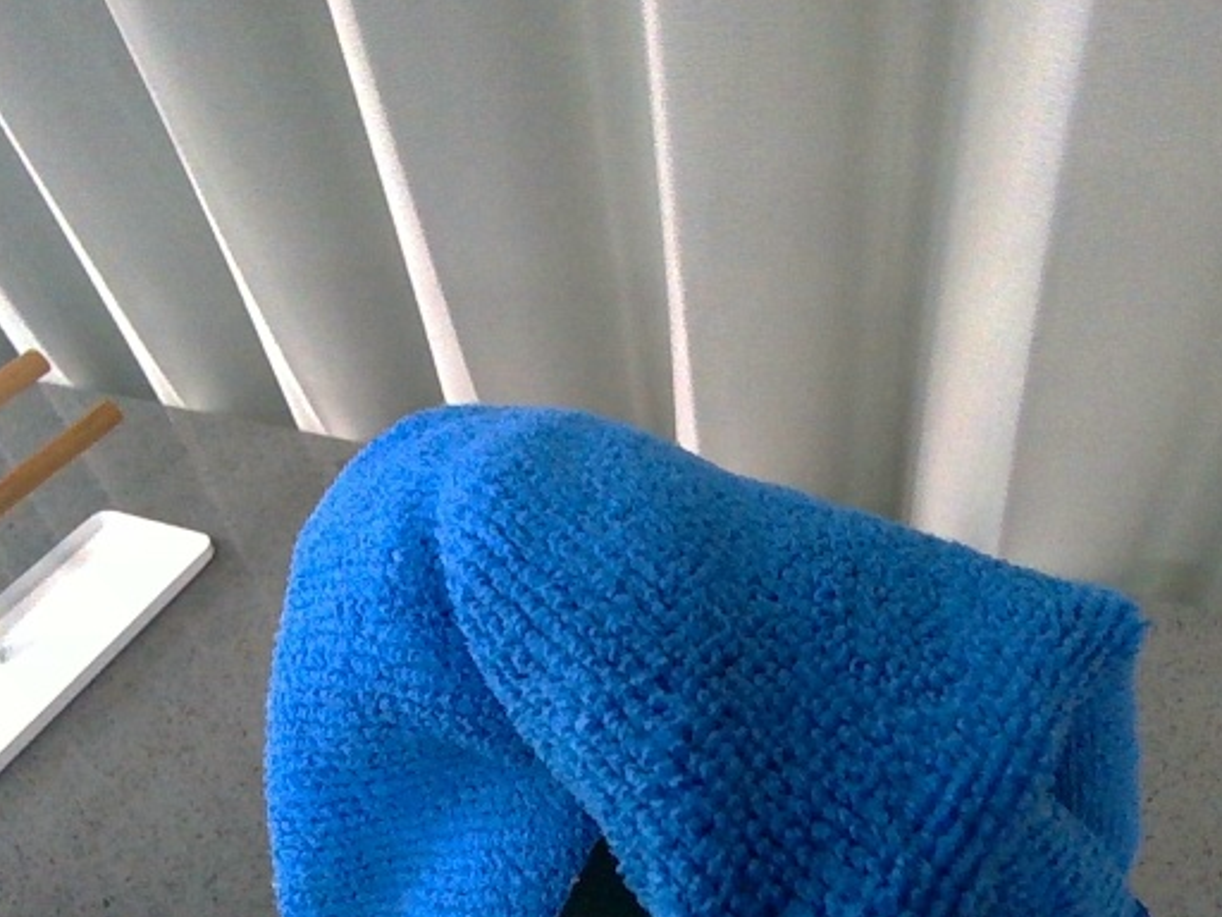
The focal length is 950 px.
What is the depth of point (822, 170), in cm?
42.5
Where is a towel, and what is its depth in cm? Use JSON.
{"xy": [707, 715], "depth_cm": 7.1}
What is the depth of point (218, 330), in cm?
69.4
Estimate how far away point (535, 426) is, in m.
0.098
